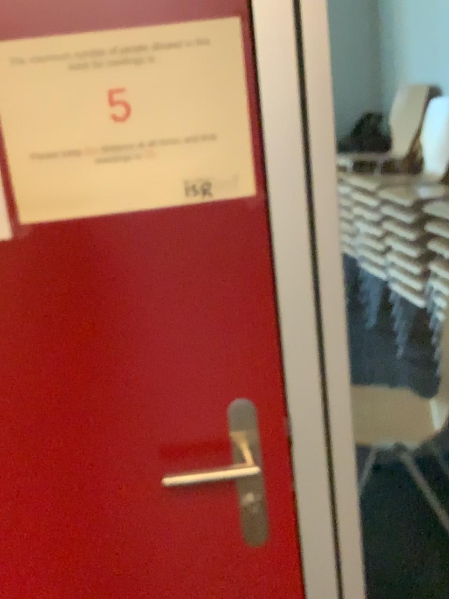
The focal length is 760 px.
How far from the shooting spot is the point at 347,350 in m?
2.77

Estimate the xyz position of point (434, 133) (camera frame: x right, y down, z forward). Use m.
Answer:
(0.72, -0.57, 2.63)

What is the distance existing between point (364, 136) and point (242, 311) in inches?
67.6

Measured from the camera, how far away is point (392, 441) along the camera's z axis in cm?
241

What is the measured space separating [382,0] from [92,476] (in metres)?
2.05

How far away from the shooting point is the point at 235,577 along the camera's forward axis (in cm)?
112

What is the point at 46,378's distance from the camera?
1.00 metres

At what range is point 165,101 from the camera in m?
0.93

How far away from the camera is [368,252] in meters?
3.09

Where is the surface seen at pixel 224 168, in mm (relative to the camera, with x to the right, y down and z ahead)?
(1, -165, 957)

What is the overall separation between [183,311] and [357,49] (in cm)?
181

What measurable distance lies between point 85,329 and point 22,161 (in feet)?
0.74

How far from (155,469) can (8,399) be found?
0.22 metres

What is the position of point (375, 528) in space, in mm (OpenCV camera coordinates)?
(525, 797, 2634)

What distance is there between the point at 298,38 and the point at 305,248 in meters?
0.26

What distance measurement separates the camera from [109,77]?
908mm

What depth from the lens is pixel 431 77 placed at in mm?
2681

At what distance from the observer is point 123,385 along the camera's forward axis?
1.02 meters
